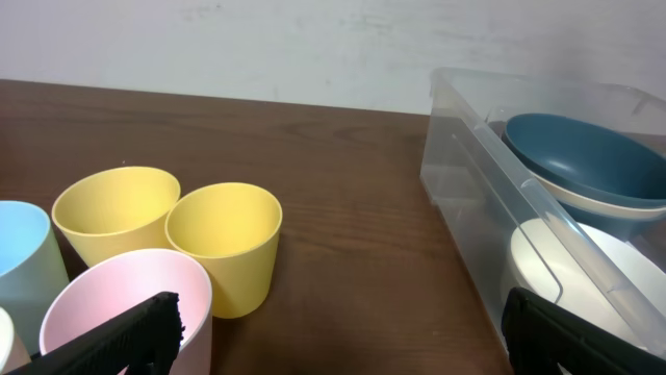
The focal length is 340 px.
- Moving the yellow cup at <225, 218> away from the photo's centre by pushing: which side is the pusher on, right or left? Answer in JSON.
- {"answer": "right"}
- Suppose the image is mirrored so that its top and bottom trade places. Is the yellow cup then on the right or left side? Answer in JSON.
- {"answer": "left"}
- Would the test x < width / 2 evaluate to true for the dark blue bowl at <584, 156>? Answer in JSON.
- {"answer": "no"}
